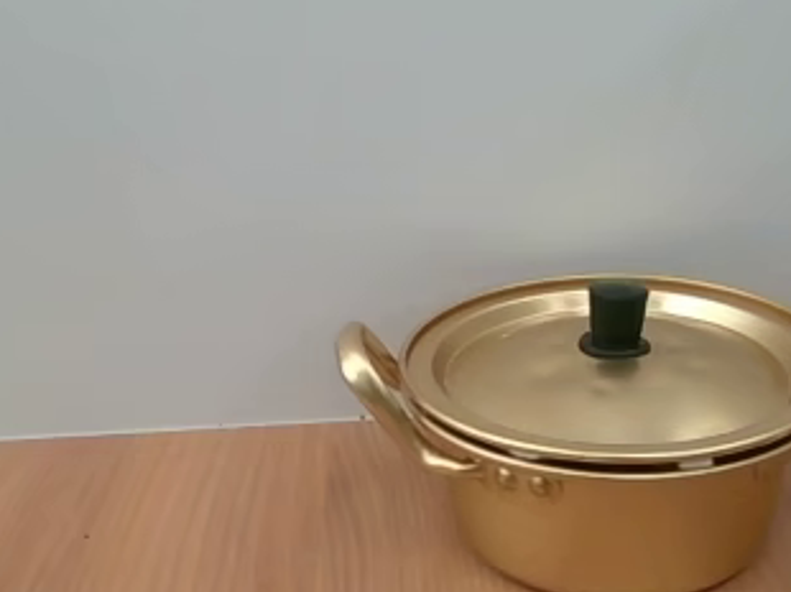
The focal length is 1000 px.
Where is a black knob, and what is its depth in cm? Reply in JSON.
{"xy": [616, 297], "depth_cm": 37.6}
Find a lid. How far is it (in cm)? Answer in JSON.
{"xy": [570, 371], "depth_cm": 37.7}
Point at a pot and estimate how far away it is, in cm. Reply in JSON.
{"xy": [611, 424], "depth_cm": 34.1}
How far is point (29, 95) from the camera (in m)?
0.43
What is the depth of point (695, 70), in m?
0.44
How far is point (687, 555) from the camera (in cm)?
35.3
